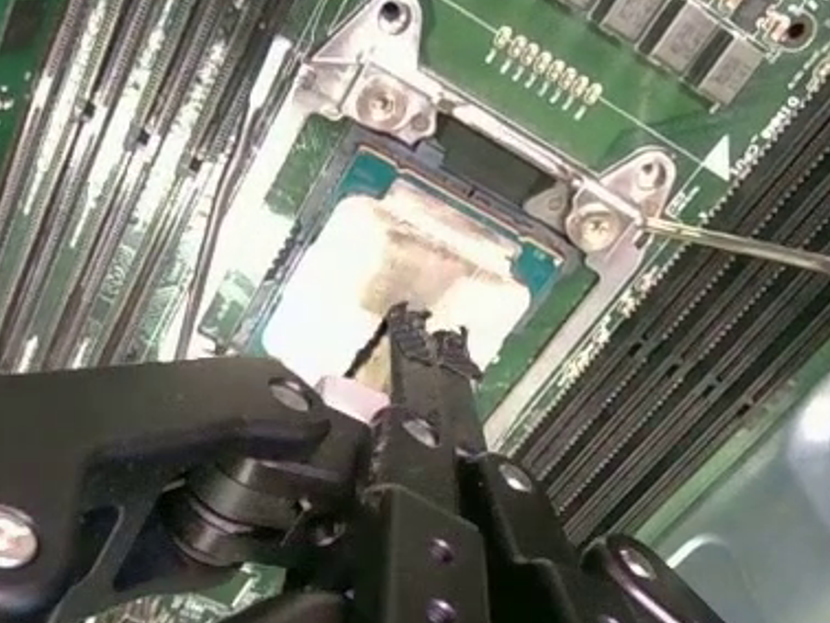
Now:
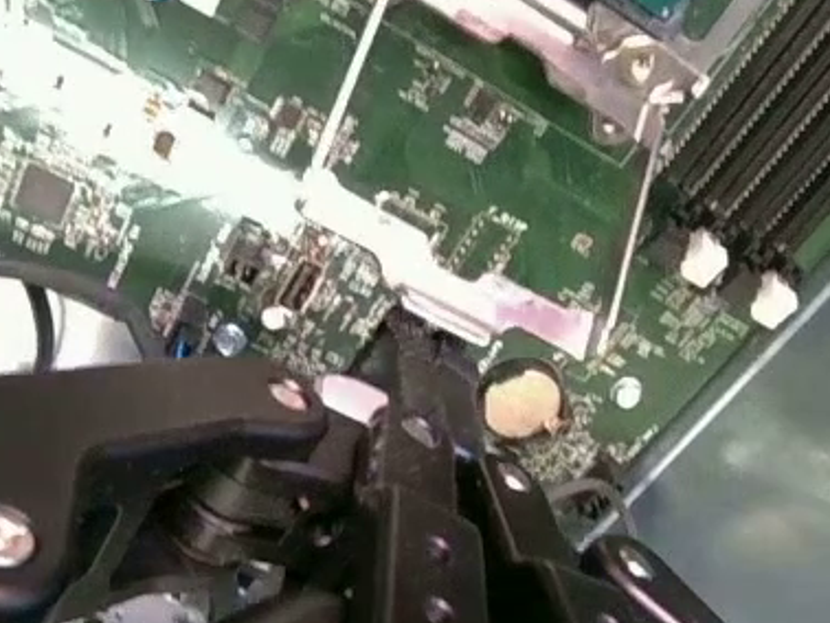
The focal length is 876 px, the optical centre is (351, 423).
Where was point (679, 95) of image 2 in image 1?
hidden
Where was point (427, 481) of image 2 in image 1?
on the gripper
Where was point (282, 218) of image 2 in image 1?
hidden
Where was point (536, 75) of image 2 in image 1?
hidden
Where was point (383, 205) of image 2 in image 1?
hidden
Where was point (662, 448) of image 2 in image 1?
out of view
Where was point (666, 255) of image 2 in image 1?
out of view
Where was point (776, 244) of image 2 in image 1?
hidden
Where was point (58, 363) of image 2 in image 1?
out of view
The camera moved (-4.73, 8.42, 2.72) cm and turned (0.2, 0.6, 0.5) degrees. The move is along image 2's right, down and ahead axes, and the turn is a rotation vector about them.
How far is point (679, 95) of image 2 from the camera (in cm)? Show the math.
In image 1: hidden, so can't triangulate
Depth by eye: about 17.7 cm
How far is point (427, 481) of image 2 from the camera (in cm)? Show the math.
In image 1: it moves with the camera, so can't triangulate
Depth by eye: about 11.6 cm
